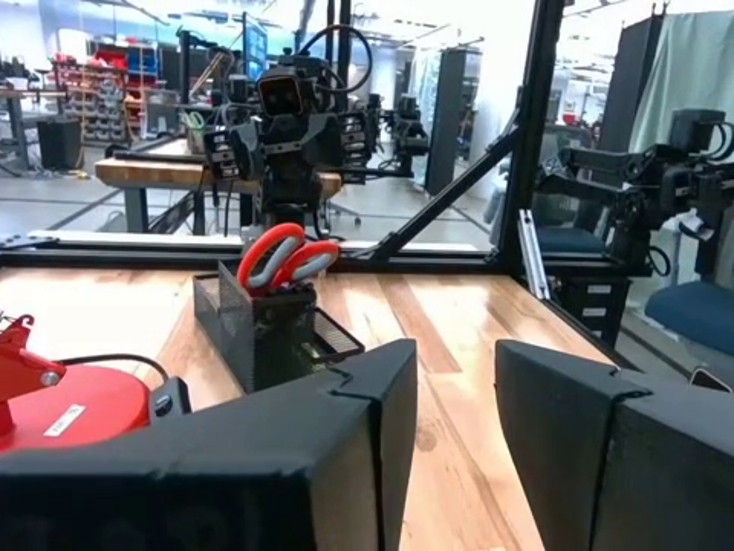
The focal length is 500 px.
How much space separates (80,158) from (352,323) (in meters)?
4.928

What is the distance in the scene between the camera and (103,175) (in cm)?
165.6

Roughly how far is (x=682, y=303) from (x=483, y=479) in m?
1.725

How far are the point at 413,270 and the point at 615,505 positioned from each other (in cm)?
73.6

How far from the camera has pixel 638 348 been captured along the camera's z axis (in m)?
2.562

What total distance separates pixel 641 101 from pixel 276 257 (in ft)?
9.194

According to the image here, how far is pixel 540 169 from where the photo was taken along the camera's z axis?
2.681 feet

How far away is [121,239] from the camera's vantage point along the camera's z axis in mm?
809

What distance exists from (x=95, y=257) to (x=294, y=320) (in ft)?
1.459

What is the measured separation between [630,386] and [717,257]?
7.659 feet

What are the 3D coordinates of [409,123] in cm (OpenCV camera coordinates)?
(15.4, -54.4, 177.0)

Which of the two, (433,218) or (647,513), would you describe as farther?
(433,218)

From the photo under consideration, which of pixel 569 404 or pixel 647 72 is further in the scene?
pixel 647 72

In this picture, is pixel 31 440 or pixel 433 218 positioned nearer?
pixel 31 440

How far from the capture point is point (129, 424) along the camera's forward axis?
36.2 centimetres

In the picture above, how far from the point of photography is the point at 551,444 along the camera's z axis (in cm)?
7.4

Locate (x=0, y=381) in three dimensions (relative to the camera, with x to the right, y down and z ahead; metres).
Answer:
(-0.229, 0.067, 0.334)

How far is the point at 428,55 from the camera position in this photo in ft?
11.976

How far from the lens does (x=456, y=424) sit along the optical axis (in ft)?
1.385

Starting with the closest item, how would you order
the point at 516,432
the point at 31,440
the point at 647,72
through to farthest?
the point at 516,432, the point at 31,440, the point at 647,72

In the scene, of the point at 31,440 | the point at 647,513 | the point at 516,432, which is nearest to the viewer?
the point at 647,513

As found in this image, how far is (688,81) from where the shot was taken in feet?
7.672

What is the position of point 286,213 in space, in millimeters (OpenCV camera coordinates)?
(-106, -84, 686)
